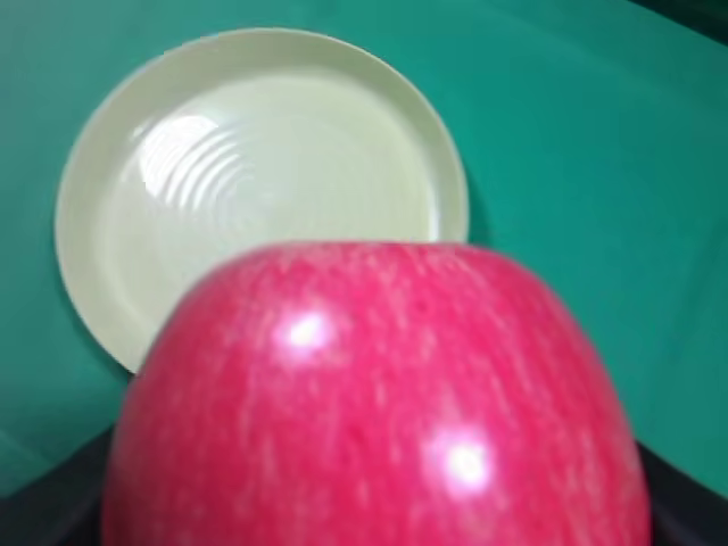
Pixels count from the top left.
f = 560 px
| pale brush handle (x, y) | not in the image |
